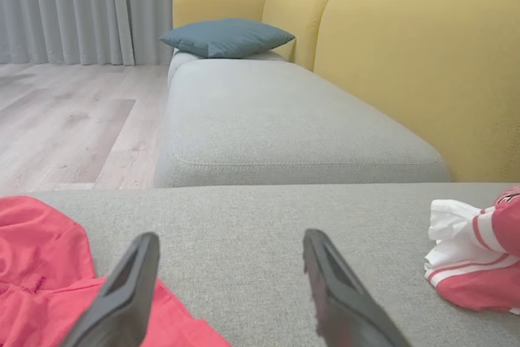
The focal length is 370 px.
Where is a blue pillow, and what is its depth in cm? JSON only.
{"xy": [230, 37], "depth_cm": 160.1}
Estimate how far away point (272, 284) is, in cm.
29.1
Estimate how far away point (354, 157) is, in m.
0.657
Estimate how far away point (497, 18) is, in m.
0.632
